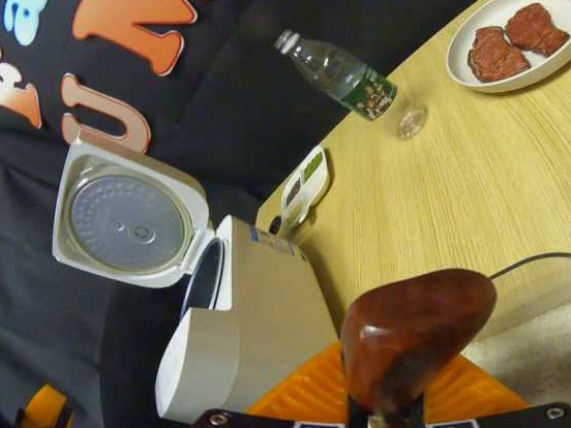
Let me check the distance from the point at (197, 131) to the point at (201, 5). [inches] 13.2 inches
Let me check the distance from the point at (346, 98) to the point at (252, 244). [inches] 8.3 inches
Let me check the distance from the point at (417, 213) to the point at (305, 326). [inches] 6.9 inches
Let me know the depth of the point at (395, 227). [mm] 354 millimetres
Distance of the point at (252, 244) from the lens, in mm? 360 millimetres
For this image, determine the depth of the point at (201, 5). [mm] 484 millimetres
